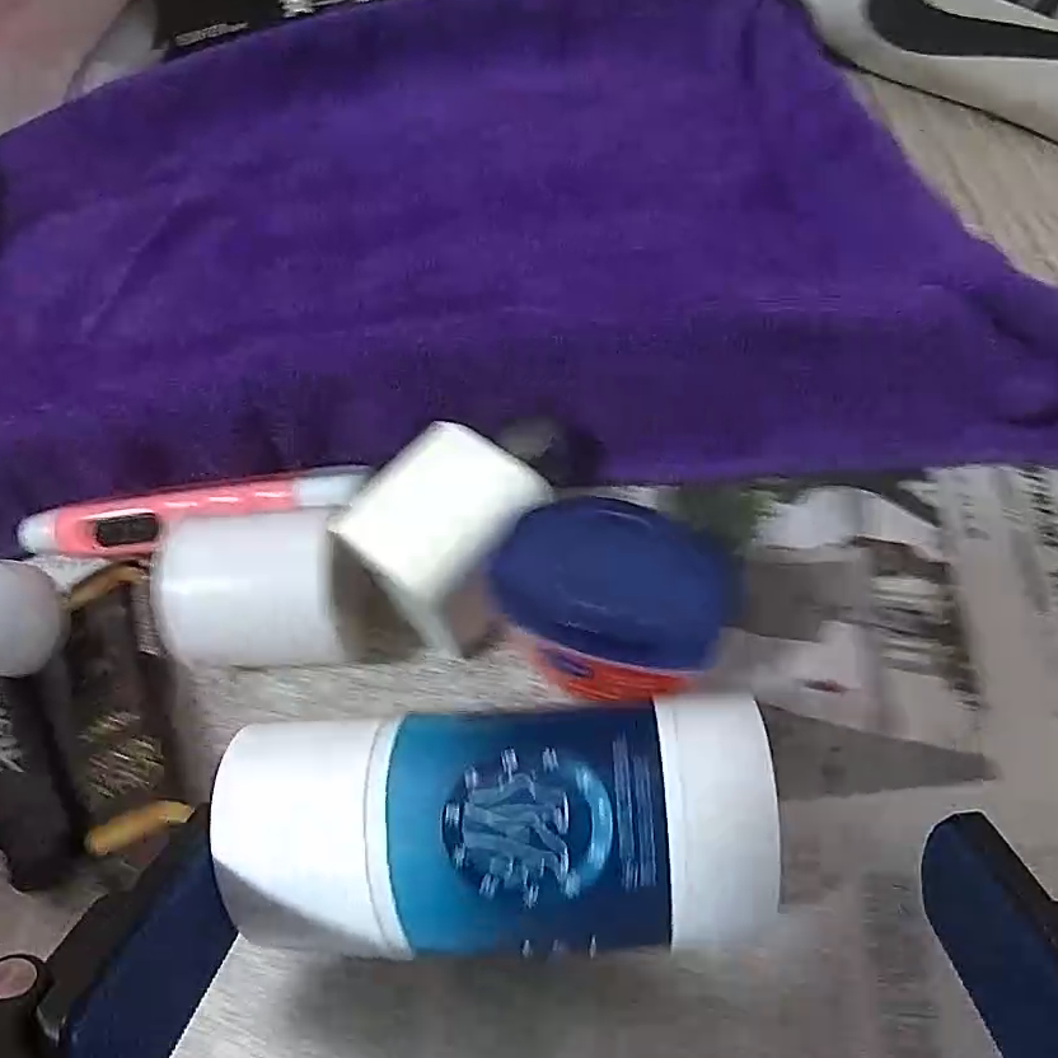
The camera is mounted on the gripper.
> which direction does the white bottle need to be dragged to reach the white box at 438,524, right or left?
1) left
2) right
2
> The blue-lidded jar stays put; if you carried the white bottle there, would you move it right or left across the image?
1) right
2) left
1
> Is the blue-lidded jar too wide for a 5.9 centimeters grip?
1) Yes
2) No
2
